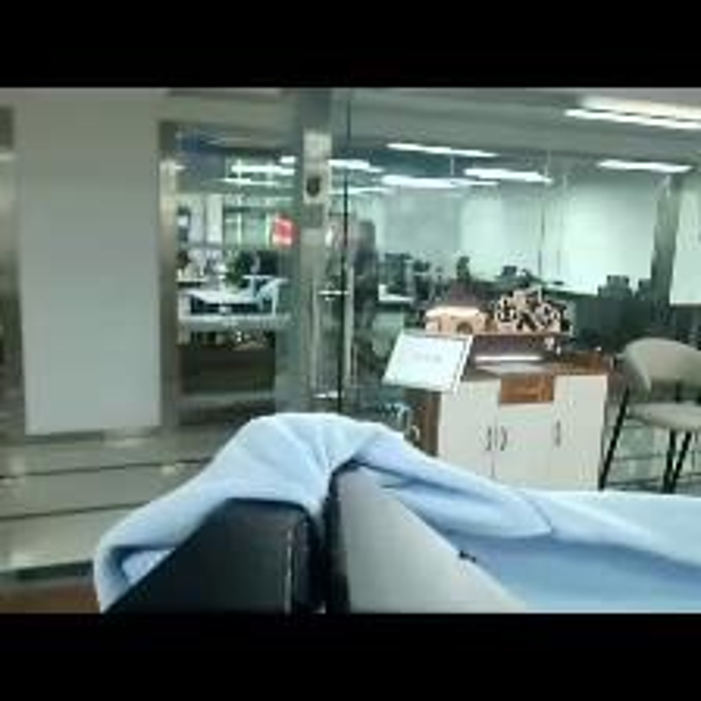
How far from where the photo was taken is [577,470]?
3.226 metres

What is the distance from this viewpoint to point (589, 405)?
3.188m

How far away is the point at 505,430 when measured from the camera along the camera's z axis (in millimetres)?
3020

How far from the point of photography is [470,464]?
9.748 ft

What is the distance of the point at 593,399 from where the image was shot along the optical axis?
10.460 ft
